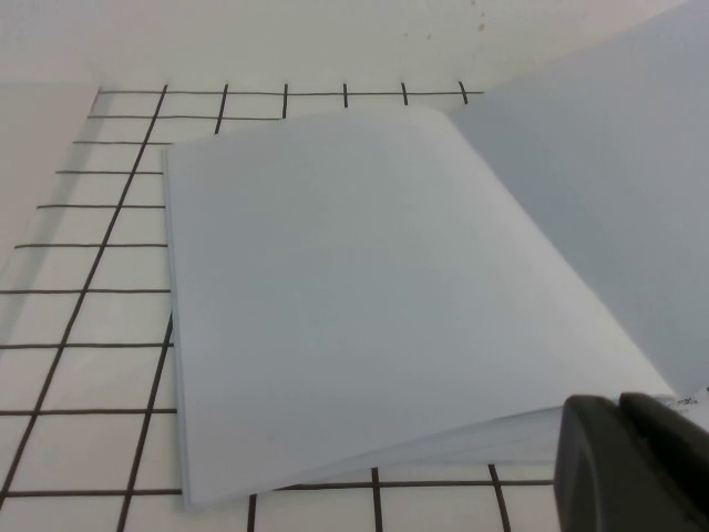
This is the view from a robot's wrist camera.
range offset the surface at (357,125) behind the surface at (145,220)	9.3 cm
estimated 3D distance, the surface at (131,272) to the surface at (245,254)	6.4 cm
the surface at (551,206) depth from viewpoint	42.9 cm
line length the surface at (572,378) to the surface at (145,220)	26.6 cm
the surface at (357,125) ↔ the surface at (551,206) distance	16.4 cm
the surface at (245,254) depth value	39.1 cm
